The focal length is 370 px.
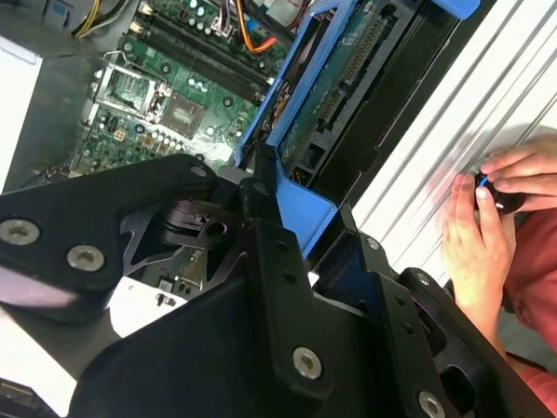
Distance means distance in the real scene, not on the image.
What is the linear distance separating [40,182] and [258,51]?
254 mm

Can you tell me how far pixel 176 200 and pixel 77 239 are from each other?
0.03 m

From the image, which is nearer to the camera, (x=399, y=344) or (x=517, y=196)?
(x=399, y=344)

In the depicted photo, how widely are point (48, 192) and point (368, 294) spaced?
8.1 centimetres

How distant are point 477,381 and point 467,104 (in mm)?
442

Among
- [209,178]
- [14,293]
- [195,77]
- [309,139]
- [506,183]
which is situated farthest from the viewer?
[506,183]

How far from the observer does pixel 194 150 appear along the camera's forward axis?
1.424ft

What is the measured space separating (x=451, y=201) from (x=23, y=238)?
508mm

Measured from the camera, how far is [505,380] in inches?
3.54

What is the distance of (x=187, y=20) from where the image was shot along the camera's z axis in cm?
36.9

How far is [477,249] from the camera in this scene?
47.8cm

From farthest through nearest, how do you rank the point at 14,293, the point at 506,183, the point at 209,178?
1. the point at 506,183
2. the point at 209,178
3. the point at 14,293

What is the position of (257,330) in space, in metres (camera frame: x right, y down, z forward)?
(-0.004, 0.023, 0.070)

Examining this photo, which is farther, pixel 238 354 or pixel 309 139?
pixel 309 139

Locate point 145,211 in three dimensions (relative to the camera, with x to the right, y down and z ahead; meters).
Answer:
(-0.032, 0.001, 0.089)

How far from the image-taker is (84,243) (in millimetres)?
68

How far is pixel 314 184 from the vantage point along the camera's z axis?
0.13 metres

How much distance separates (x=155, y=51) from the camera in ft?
1.26

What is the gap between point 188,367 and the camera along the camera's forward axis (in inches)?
2.41

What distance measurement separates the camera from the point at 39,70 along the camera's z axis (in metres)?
0.26

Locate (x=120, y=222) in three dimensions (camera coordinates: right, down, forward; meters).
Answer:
(-0.034, 0.003, 0.079)

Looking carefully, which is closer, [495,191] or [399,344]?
[399,344]

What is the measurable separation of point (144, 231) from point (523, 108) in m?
0.52
